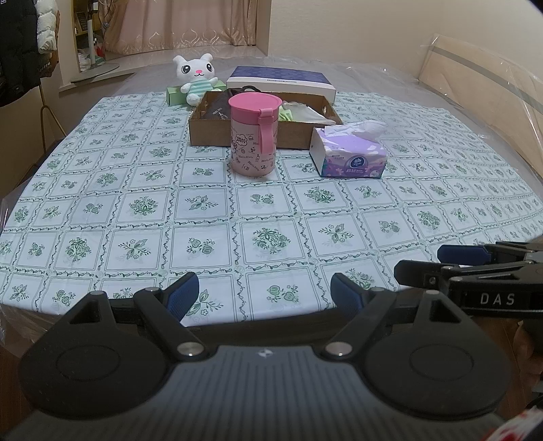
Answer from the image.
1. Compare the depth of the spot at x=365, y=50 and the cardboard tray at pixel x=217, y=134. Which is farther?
The spot at x=365, y=50.
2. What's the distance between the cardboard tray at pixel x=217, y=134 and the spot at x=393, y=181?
0.385 m.
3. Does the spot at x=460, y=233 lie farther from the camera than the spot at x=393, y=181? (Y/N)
N.
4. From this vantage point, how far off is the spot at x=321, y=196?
0.432 m.
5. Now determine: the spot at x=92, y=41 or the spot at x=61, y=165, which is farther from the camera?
The spot at x=92, y=41.
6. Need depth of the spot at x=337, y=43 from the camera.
1.347 m.
